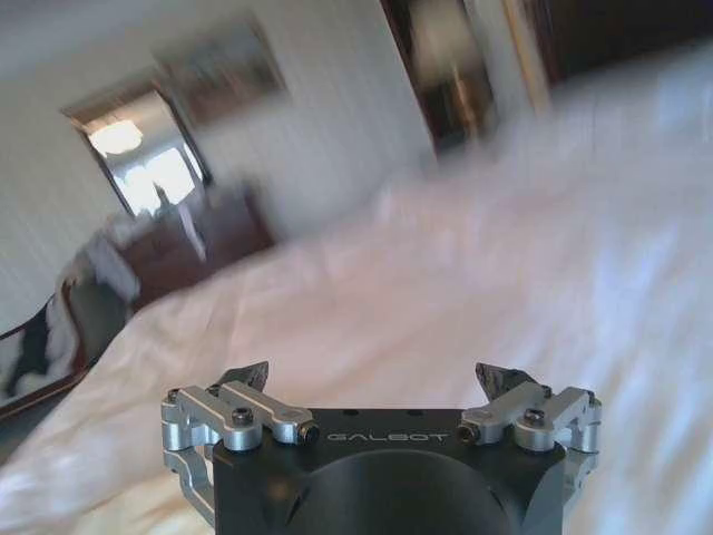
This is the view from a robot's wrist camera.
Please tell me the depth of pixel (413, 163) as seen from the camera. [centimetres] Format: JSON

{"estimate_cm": 376.6}

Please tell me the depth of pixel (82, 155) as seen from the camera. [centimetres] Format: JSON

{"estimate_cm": 327.8}

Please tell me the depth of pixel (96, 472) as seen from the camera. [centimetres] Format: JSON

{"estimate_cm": 70.7}

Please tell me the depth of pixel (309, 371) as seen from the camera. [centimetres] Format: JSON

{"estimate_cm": 71.3}

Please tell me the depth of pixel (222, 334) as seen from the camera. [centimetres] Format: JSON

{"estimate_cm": 108.1}

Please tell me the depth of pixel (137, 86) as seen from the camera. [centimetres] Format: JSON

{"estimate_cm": 324.8}

